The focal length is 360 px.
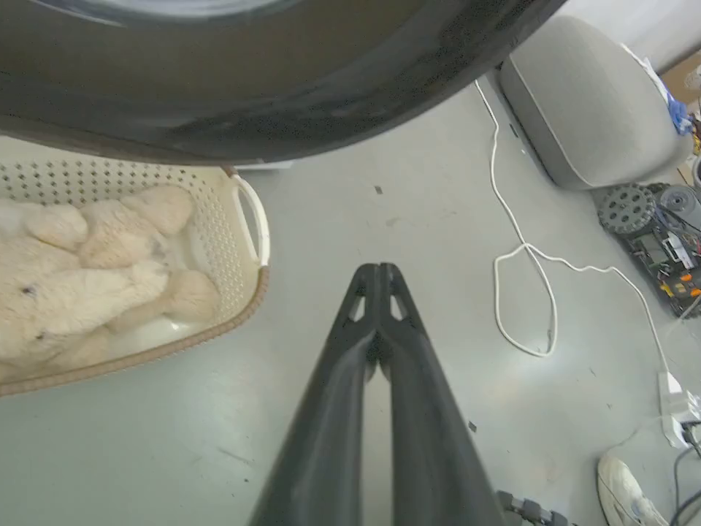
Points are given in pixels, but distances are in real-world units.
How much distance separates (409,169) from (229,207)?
0.54 meters

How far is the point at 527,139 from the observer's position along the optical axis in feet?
4.39

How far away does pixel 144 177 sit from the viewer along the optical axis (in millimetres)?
440

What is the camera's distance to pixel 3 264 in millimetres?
310

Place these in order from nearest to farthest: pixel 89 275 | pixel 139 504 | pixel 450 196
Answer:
pixel 89 275, pixel 139 504, pixel 450 196

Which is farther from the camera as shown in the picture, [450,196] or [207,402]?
[450,196]

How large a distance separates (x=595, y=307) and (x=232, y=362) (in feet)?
3.60

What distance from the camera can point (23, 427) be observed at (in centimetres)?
38.4

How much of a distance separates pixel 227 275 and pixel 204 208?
94 mm

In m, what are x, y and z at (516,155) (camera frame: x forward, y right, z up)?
(1.227, 0.597, 0.385)

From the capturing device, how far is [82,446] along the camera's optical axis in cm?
39.9

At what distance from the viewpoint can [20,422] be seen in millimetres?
384

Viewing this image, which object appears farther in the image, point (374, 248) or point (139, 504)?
point (374, 248)

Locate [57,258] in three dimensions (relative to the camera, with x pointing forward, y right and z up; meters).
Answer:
(0.333, -0.258, 0.004)

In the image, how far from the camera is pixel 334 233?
68.6 cm

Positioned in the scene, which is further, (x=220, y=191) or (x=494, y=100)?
(x=494, y=100)

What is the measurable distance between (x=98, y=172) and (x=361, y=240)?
0.42m

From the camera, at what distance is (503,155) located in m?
1.19

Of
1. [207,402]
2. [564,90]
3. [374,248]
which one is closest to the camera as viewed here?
[207,402]

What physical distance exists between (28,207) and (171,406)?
0.860ft

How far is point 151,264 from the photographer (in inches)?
15.11

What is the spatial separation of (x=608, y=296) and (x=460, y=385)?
2.689 feet

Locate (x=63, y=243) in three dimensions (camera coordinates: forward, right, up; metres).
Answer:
(0.346, -0.263, 0.018)
